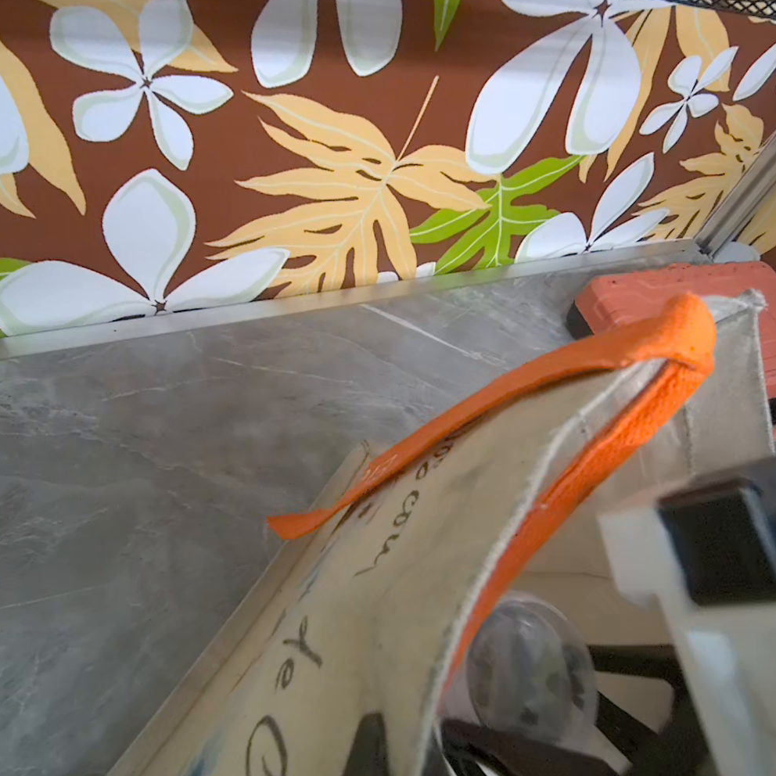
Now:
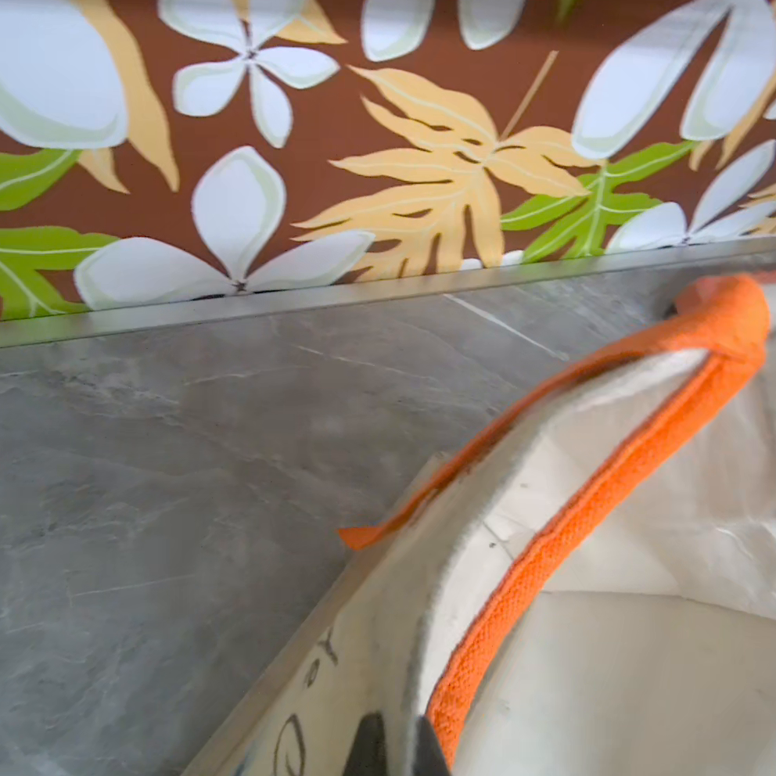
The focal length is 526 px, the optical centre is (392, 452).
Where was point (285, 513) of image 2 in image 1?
[208, 516]
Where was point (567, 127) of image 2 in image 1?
[460, 146]
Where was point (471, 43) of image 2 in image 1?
[357, 70]
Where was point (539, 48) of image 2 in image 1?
[422, 73]
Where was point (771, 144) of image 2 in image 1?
[650, 157]
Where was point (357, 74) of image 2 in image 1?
[252, 100]
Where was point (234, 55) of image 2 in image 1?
[129, 83]
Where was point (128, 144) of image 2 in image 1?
[31, 169]
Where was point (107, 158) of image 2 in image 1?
[10, 183]
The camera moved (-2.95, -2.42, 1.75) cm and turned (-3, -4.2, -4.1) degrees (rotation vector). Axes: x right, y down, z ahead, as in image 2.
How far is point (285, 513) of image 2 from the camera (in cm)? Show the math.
Same point in image 1: (208, 516)
Lens distortion: small
With the camera's turn undone = (208, 516) rotated by (3, 4.2, 4.1) degrees = (248, 476)
Disparity in x = 248 - 285 = -37 px
Pixels from centre = 248 - 392 = -144 px
Depth = (focal length * move right - pixels from centre * move ahead) / disparity = (526 * (-2.95) - (-144) * 1.75) / (-37) = (-1551.7 - (-252)) / (-37) = -1299.7 / (-37) = 35.1 cm
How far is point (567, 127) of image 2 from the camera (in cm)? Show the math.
Same point in image 1: (460, 146)
Lens distortion: small, but non-square pixels can throw off triangulation
Estimated depth ≈ 41.7 cm
